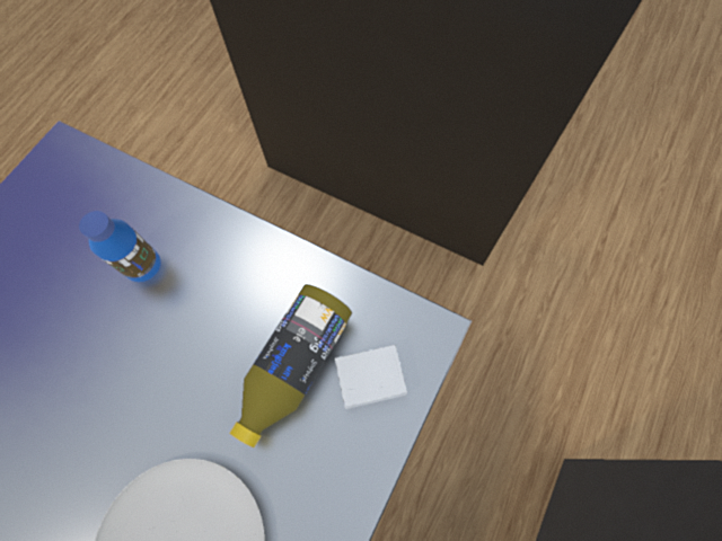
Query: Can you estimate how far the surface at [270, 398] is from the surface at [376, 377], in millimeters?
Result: 116
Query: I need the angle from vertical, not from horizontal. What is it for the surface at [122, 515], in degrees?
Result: 65
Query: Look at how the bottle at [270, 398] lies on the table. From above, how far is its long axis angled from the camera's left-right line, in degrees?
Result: 61
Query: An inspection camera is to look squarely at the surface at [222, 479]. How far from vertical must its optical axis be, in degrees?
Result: 27
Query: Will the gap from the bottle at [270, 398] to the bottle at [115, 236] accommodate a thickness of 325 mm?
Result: no
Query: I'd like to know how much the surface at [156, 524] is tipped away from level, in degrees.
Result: 0
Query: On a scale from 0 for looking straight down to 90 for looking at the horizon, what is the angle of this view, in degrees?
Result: 21
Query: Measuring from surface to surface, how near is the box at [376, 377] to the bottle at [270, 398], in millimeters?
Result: 8
